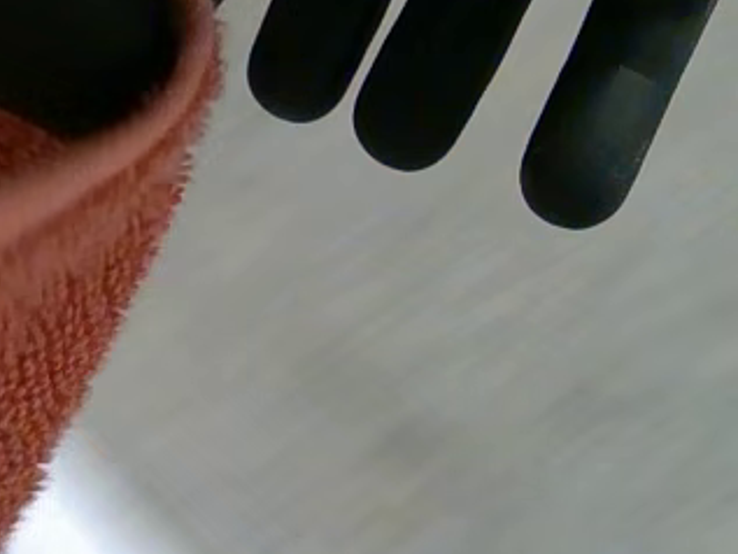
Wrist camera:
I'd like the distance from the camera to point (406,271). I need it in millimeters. Approximately 523 millimeters.
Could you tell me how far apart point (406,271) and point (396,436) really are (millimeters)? About 94 millimeters, straight-line.
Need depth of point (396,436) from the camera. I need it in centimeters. Close to 53.2 centimeters.
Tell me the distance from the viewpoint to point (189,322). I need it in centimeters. It's 54.1 centimeters away.
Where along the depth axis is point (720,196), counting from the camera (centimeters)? Depth: 48.5 centimeters.
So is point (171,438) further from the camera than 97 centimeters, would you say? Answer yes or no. No.
